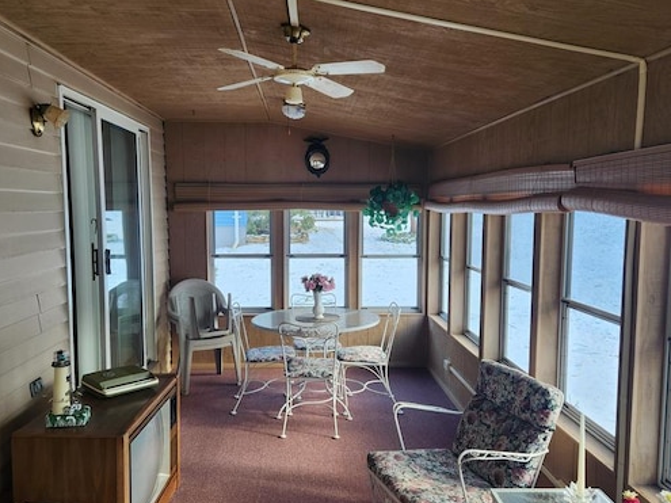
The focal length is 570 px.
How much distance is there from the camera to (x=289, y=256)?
5794mm

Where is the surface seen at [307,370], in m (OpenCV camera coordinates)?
(-0.22, 0.90, 4.25)

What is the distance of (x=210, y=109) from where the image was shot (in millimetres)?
4913

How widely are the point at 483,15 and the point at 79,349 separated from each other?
113 inches

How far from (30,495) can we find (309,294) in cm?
367

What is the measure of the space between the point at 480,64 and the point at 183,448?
3.12 meters

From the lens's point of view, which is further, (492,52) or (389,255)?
(389,255)

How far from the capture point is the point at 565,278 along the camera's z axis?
10.7ft

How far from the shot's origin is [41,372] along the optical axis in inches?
109

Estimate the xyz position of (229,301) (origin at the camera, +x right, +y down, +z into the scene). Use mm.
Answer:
(-1022, 487, 5451)

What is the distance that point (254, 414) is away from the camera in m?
4.59

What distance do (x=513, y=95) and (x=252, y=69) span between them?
5.14 feet

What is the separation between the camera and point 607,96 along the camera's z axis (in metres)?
2.52

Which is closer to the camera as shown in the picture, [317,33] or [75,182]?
[317,33]

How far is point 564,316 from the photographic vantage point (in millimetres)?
3278

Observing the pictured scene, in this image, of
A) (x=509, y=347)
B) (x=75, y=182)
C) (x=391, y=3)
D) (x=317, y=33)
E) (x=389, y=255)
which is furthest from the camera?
(x=389, y=255)

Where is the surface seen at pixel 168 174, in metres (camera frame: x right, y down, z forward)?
(-1.64, -0.75, 5.58)

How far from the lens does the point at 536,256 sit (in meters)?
3.35

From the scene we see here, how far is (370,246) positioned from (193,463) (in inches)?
117

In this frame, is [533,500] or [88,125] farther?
[88,125]

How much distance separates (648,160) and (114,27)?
7.89 ft

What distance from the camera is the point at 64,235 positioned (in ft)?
9.95

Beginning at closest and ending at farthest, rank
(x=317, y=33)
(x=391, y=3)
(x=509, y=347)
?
(x=391, y=3)
(x=317, y=33)
(x=509, y=347)
